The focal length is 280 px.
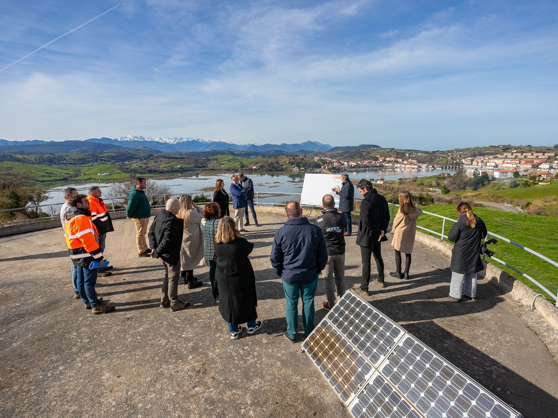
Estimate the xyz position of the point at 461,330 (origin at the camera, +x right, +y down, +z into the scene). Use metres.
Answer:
(2.67, 1.78, 4.02)

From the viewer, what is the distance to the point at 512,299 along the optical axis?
15.7 feet

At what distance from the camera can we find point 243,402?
2.97 m

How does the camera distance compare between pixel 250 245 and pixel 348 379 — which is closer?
pixel 348 379

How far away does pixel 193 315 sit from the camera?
471cm

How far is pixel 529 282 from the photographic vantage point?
9614 millimetres

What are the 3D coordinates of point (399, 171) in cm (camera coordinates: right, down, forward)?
(3148, -972, 7236)

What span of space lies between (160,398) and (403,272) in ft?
16.8

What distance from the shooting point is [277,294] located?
5340mm

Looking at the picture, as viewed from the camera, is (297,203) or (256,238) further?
(256,238)

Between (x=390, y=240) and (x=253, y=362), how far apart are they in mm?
6571

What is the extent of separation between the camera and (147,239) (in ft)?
30.2

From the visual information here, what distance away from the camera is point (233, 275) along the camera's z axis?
3688 millimetres

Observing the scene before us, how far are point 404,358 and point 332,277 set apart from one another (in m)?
1.74

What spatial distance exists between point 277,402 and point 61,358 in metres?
2.90

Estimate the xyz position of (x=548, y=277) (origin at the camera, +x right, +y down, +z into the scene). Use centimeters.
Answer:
(923, 234, 931)

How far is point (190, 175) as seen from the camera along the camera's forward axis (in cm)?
6444

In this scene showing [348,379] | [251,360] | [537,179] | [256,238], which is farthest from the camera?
[537,179]

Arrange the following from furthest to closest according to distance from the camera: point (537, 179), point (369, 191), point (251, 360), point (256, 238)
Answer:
1. point (537, 179)
2. point (256, 238)
3. point (369, 191)
4. point (251, 360)

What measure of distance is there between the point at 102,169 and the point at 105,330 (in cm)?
8094

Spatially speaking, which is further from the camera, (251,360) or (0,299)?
(0,299)

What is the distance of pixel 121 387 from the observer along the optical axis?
3.23m

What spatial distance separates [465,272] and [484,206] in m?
27.6
